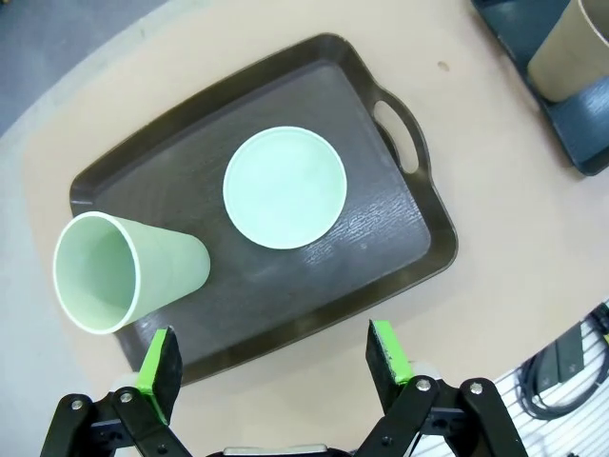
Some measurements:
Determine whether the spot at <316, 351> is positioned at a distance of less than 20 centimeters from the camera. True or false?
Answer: false
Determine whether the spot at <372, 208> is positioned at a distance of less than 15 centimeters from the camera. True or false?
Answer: false
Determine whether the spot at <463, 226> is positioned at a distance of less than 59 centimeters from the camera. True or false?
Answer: true
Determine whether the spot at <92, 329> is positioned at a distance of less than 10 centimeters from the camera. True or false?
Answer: false
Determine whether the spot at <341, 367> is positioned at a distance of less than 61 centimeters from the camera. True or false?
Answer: true
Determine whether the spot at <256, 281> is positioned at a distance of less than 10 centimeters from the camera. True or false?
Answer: false
